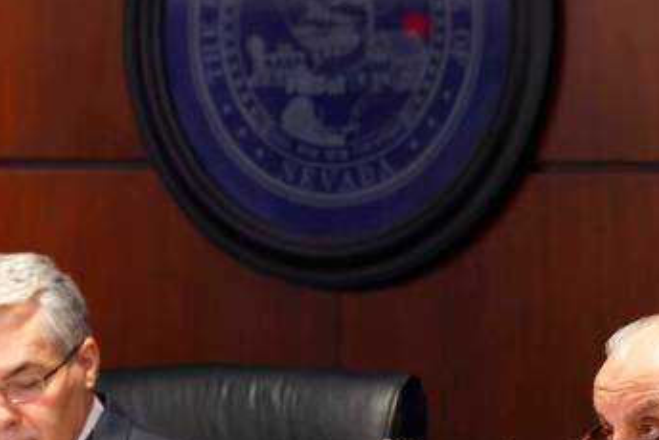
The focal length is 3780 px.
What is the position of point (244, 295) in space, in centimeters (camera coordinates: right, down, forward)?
(-18, 16, 809)

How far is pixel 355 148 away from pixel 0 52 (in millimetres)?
980

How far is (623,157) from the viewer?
7.48 m

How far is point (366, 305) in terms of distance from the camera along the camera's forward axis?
790 centimetres

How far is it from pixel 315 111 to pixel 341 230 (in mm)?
259

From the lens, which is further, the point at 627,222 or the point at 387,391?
the point at 627,222

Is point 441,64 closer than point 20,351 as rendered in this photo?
No

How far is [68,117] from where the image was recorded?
8.35 m

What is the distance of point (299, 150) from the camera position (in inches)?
315

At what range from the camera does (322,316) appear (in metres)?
7.97

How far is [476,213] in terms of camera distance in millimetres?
7647

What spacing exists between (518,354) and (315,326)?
1.67 ft

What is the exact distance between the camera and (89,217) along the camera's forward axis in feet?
27.3

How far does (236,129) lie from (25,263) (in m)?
1.86

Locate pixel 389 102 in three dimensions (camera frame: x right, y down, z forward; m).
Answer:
(0.13, -0.24, 7.84)

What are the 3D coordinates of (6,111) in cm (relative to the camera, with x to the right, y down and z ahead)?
(-72, -24, 845)

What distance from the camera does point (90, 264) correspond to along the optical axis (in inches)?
328

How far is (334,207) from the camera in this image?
26.0 ft

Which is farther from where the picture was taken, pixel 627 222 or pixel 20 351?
pixel 627 222

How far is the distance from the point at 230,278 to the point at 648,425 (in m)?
3.10

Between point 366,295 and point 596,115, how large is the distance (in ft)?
2.28
